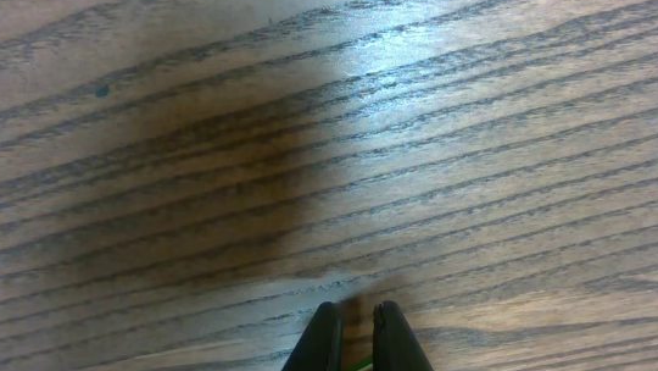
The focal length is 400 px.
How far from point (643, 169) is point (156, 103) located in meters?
0.138

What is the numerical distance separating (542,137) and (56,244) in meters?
0.132

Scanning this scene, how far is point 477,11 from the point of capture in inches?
3.91

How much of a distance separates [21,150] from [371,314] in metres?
0.098

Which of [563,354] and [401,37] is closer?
[401,37]

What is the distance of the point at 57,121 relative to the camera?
3.82 inches

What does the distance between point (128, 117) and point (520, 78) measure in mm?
101

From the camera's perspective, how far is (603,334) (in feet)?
0.405

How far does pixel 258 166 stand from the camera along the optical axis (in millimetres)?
103

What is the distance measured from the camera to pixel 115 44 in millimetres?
94

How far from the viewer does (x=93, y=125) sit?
98 millimetres

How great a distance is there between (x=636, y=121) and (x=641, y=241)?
0.038 meters

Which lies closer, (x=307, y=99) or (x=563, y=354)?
(x=307, y=99)

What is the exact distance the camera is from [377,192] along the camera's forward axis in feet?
0.351

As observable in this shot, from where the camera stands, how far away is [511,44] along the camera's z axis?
102 mm

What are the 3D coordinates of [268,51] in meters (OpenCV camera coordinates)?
(-0.015, -0.033, 0.097)

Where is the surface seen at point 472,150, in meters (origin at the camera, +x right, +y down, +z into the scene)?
(0.039, -0.010, 0.107)

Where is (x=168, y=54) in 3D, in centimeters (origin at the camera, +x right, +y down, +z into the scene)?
(-3.8, -3.1, 9.6)

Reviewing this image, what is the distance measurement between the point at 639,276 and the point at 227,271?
12.7cm

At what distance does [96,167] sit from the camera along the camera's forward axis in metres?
0.100
